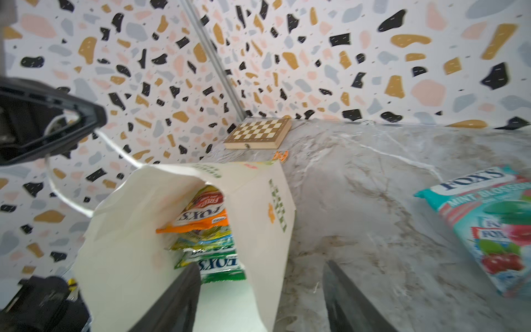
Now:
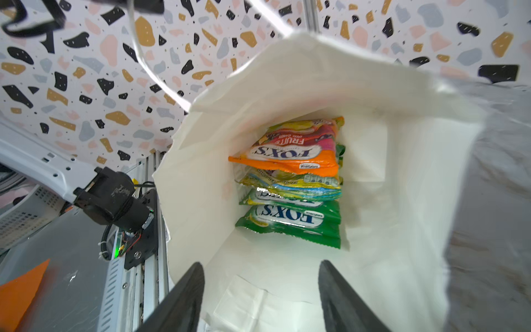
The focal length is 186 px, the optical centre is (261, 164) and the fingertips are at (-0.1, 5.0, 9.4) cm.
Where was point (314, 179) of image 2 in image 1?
[227, 228]
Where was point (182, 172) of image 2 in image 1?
[103, 258]
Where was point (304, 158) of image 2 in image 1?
[215, 214]
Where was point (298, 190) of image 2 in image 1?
[217, 240]
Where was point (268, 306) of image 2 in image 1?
out of view
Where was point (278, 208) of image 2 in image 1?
[210, 261]
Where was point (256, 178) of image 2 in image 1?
[184, 240]
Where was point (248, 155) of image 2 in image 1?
[173, 223]
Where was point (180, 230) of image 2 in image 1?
[105, 310]
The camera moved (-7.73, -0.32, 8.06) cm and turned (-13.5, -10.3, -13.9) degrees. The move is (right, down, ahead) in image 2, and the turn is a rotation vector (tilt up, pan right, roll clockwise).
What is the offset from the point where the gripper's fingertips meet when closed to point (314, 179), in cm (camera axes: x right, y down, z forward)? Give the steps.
In image 1: (227, 228)
Lens distortion: small
Corrected for the turn = (227, 228) rotated by (13.5, 10.3, 13.9) degrees = (253, 176)
Parallax in x = 253 - 314 = -61 px
Pixels from centre = 253 - 261 = -8 px
Depth = (focal length · move right - pixels from centre · move ahead) / parallax = (186 · (-7.73) - (-8) · 8.06) / (-61) = (-1437.78 - (-64.48)) / (-61) = -1373.3 / (-61) = 22.5 cm
Right of the camera = (x - centre x) · depth / focal length = (314 - 261) · 22.5 / 186 = 6.4 cm
Down from the camera = (y - centre y) · depth / focal length = (179 - 164) · 22.5 / 186 = 1.8 cm
From the fingertips = (right, down, depth) - fingertips = (6.4, 1.8, 22.5) - (-0.1, 5.0, 9.4) = (6.5, -3.2, 13.1) cm
Is that point where the fingertips would close? no
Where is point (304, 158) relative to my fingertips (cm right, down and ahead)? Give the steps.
In image 1: (215, 214)
Lens distortion: small
Corrected for the turn = (215, 214) rotated by (13.5, 10.3, 13.9) degrees = (245, 161)
Parallax in x = 245 - 304 = -59 px
Pixels from centre = 245 - 261 = -16 px
Depth = (focal length · move right - pixels from centre · move ahead) / parallax = (186 · (-7.73) - (-16) · 8.06) / (-59) = (-1437.78 - (-128.96)) / (-59) = -1308.82 / (-59) = 22.2 cm
Right of the camera = (x - centre x) · depth / focal length = (304 - 261) · 22.2 / 186 = 5.1 cm
Down from the camera = (y - centre y) · depth / focal length = (158 - 164) · 22.2 / 186 = -0.7 cm
From the fingertips = (right, down, depth) - fingertips = (5.1, -0.7, 22.2) - (-0.1, 5.0, 9.4) = (5.2, -5.7, 12.8) cm
Is that point where the fingertips would close? no
